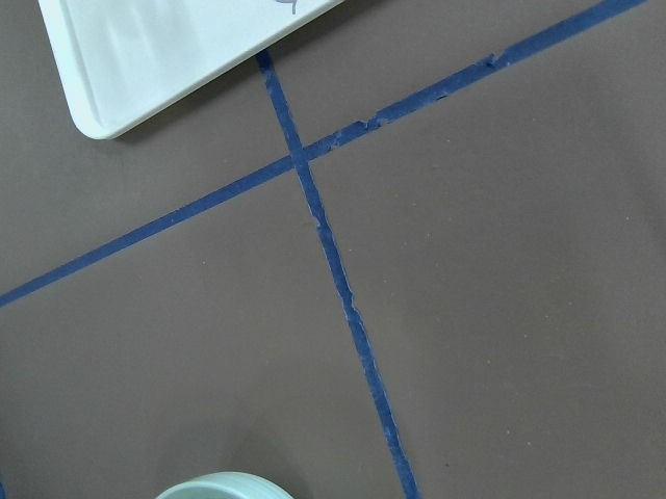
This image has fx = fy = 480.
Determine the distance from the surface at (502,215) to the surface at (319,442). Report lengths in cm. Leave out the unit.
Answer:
19.0
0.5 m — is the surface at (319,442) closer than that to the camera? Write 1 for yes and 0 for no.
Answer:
1
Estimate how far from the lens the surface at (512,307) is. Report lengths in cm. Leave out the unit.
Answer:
27.6
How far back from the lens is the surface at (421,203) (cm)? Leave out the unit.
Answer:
29.2
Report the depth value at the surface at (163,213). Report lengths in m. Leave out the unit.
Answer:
0.368
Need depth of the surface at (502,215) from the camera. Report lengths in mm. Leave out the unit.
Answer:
275
